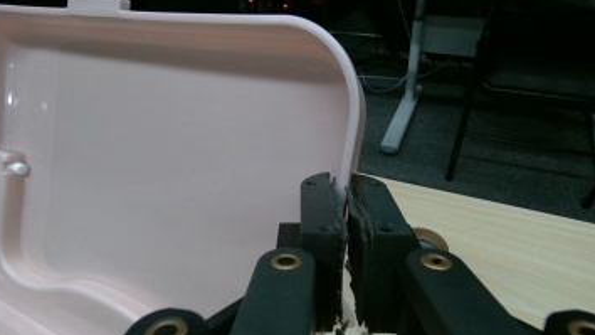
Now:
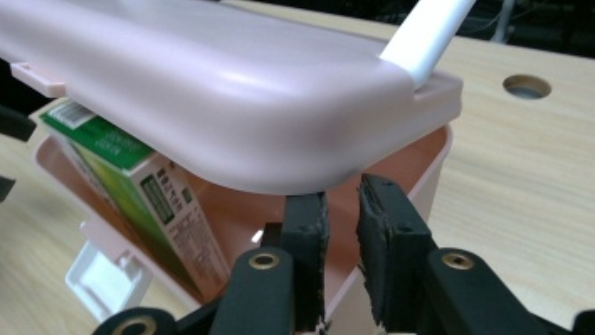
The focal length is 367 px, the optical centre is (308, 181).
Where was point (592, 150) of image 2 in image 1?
out of view
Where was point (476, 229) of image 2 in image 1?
out of view
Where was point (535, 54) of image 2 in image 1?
[428, 195]
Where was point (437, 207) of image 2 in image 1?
out of view
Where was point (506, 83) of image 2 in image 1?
hidden
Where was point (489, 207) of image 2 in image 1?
out of view
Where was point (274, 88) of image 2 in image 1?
out of view
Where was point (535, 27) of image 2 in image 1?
[440, 84]
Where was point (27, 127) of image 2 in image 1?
out of view
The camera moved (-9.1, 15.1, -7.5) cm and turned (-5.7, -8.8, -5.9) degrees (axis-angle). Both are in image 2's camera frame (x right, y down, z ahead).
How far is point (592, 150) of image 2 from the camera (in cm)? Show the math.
In image 1: out of view, so can't triangulate
Depth by eye ≈ 33.9 cm
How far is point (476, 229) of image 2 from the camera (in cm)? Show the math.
In image 1: out of view, so can't triangulate
Depth by eye ≈ 29.6 cm
